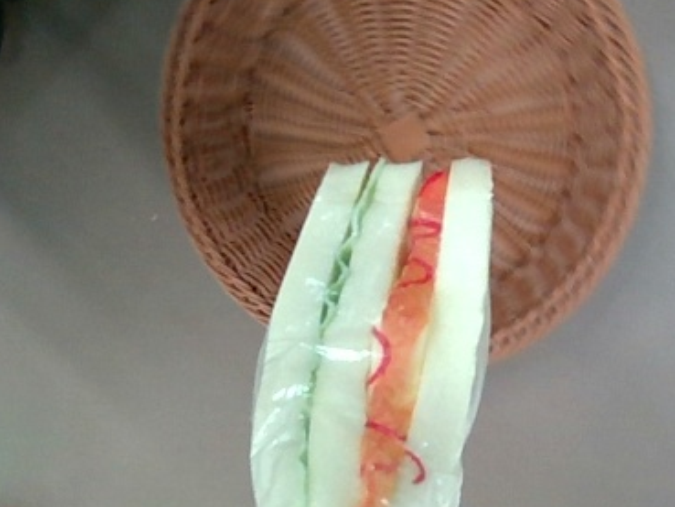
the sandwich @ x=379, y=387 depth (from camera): 0.152 metres
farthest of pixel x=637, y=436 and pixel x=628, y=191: Pixel x=637, y=436
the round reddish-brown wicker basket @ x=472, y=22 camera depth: 0.433 metres
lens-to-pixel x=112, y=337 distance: 0.584 metres
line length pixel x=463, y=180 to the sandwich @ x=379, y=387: 0.074 metres
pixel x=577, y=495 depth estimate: 0.504 metres
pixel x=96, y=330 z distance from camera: 0.586 metres
